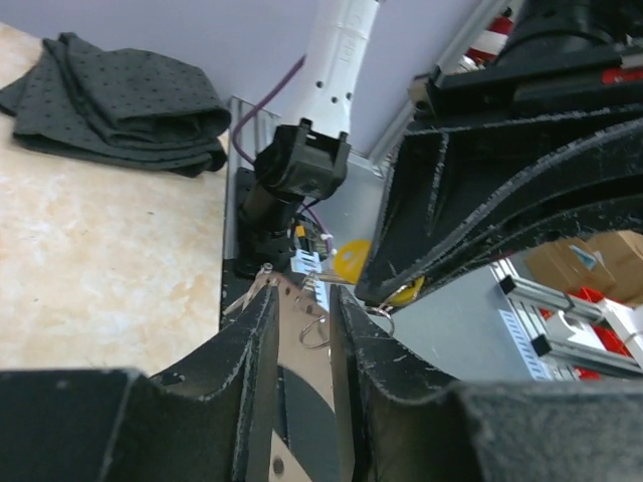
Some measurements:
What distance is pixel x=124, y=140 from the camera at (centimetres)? 50.9 centimetres
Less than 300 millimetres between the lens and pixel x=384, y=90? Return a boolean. False
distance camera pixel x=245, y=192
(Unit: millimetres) 572 millimetres
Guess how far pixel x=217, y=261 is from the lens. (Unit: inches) 18.7 inches
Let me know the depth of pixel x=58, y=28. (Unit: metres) 0.622 metres
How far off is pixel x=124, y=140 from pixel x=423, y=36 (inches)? 20.1 inches
